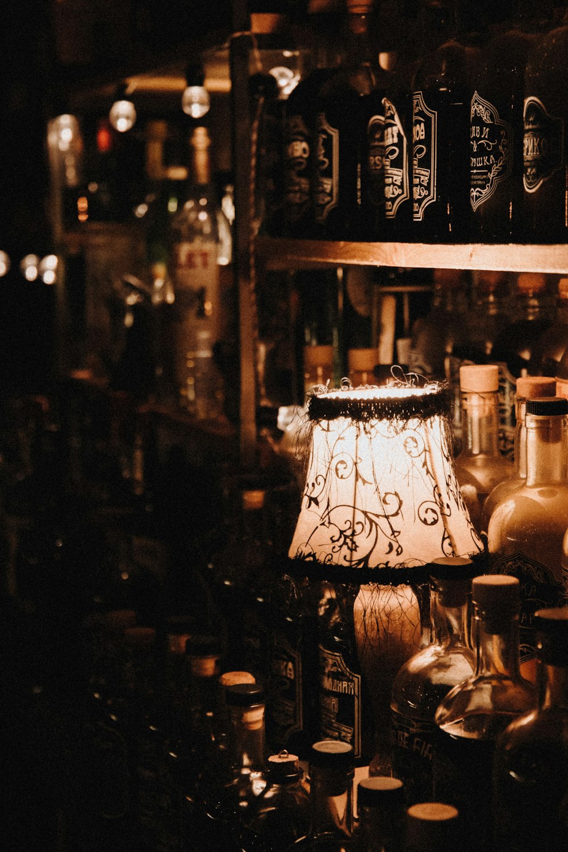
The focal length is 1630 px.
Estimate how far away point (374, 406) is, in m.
1.171
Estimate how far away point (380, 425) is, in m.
1.172
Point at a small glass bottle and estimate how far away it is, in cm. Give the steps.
Location: (431, 677)
Endpoints: (406, 802), (459, 558)
Apparent span = √((459 - 406)² + (802 - 558)²) = 250 px
Actual span ≈ 16.6 cm
Distance from the camera = focal length · actual span / apparent span = 1630 · 16.6 / 250 = 108.2 cm
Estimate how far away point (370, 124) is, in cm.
134.3
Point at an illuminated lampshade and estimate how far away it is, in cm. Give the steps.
Location: (382, 481)
Endpoints: (380, 388), (382, 582)
Apparent span = √((382 - 380)² + (582 - 388)²) = 194 px
Actual span ≈ 14.0 cm
Distance from the camera = focal length · actual span / apparent span = 1630 · 14.0 / 194 = 117.6 cm
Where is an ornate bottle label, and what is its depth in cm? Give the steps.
Location: (422, 155)
Endpoints: (421, 92), (421, 220)
Apparent span = 220 - 92 = 128 px
Actual span ≈ 9.8 cm
Distance from the camera = focal length · actual span / apparent span = 1630 · 9.8 / 128 = 124.8 cm
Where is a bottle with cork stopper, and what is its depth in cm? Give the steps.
Location: (479, 437)
Endpoints: (479, 531), (483, 364)
Apparent span = √((483 - 479)² + (531 - 364)²) = 167 px
Actual span ≈ 13.1 cm
Distance from the camera = focal length · actual span / apparent span = 1630 · 13.1 / 167 = 127.9 cm
